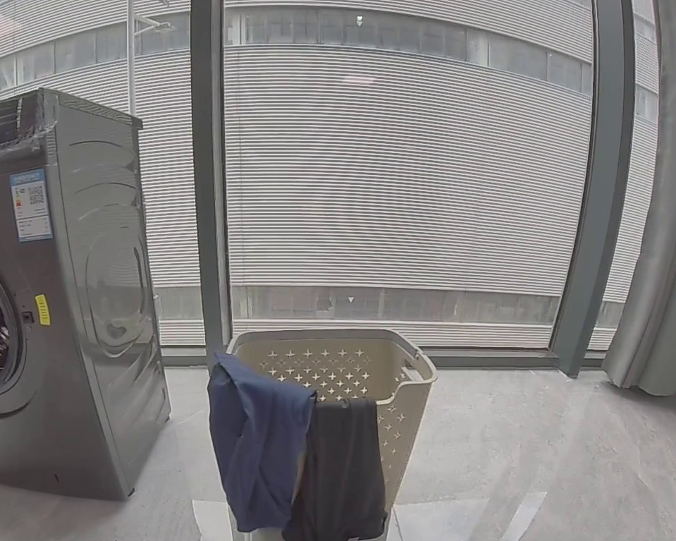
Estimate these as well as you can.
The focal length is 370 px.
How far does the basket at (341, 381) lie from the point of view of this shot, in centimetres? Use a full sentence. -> In this image, the depth of the basket at (341, 381) is roughly 84 cm.
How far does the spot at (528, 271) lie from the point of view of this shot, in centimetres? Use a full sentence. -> In this image, the depth of the spot at (528, 271) is roughly 150 cm.
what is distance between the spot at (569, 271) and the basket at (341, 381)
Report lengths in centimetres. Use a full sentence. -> The basket at (341, 381) lies at a distance from the spot at (569, 271) of about 125 cm.
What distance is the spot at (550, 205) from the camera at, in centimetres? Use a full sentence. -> From the look of it, the spot at (550, 205) is 145 cm from the camera.
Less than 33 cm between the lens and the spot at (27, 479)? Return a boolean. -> False
